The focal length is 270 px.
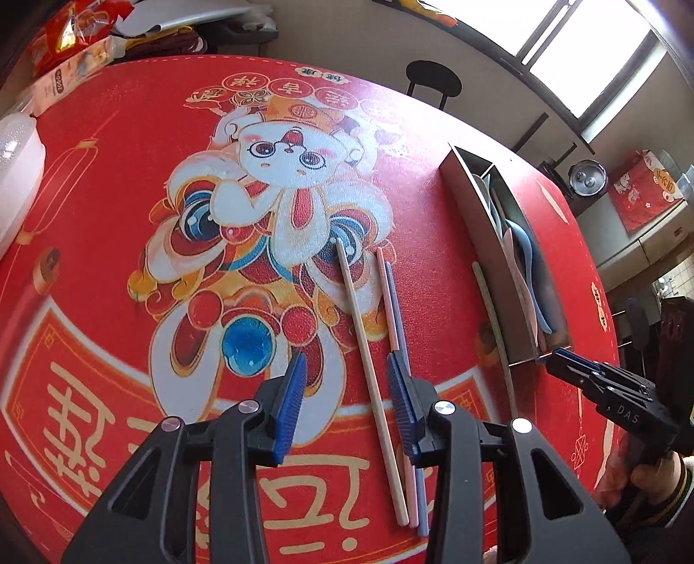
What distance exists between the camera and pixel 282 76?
0.332m

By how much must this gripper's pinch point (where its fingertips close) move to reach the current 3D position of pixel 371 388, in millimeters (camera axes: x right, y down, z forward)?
(18, 32, 40)

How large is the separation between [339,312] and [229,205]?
12.6cm

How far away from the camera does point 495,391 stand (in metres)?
0.206

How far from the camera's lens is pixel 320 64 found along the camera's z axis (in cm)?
85.7

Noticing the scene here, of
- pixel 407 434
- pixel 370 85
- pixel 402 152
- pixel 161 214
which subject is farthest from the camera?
pixel 370 85

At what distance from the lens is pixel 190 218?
0.604 feet

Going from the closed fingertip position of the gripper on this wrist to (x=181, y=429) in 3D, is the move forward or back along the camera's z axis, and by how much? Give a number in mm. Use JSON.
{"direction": "back", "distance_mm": 73}

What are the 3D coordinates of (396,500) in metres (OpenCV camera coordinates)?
(0.036, 0.147, 0.141)

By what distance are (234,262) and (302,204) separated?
81mm

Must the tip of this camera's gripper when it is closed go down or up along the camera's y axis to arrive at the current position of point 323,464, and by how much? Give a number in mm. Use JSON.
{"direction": "down", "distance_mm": 77}

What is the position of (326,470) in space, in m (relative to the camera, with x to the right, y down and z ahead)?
(-0.012, 0.116, 0.142)

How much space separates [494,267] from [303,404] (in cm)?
22.0

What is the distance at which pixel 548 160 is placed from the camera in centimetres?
117.2

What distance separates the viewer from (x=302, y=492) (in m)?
0.131

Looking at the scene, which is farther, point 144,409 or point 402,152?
point 402,152

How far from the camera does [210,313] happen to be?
162 millimetres

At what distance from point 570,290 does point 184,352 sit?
0.530 meters

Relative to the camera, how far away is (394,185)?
0.276m

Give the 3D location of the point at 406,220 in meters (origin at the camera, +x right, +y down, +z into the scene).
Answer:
(0.062, -0.068, 0.256)

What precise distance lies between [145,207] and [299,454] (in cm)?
22.5

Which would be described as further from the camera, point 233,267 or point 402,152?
point 402,152

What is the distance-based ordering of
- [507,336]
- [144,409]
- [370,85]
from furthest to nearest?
[370,85] > [507,336] > [144,409]

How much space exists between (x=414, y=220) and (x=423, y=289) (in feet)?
0.256

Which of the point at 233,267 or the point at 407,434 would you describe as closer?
the point at 407,434

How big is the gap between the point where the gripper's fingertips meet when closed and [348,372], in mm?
50

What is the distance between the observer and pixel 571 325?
0.980 ft
